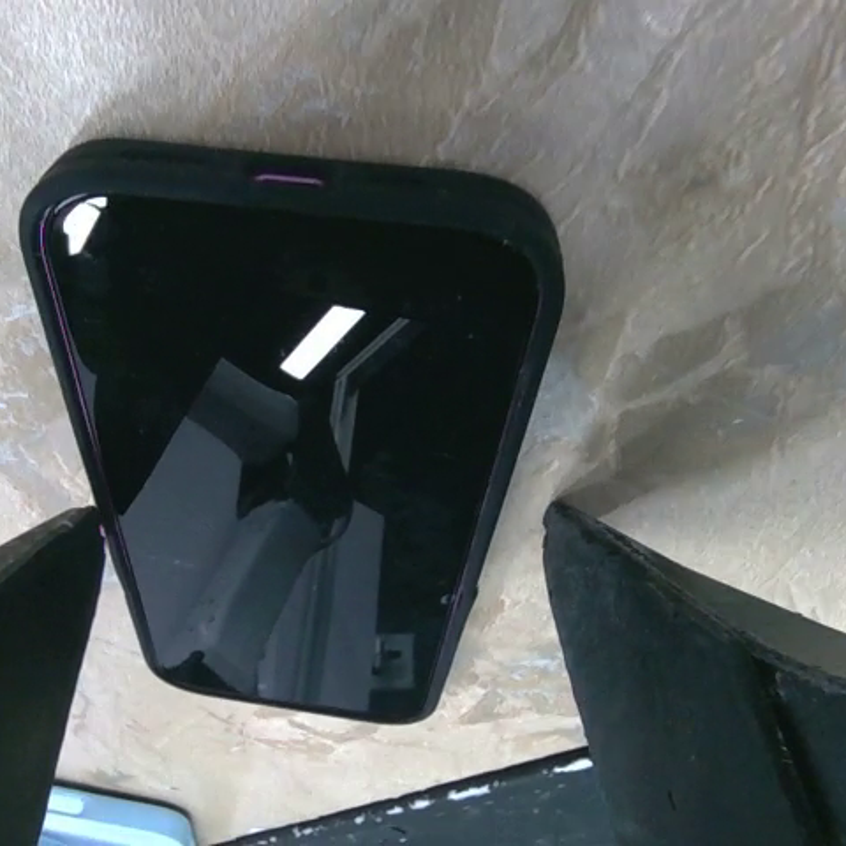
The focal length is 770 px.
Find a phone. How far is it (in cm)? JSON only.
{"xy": [300, 307], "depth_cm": 10.9}
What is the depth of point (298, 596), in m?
0.164
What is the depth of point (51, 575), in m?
0.121
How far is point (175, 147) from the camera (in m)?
0.100
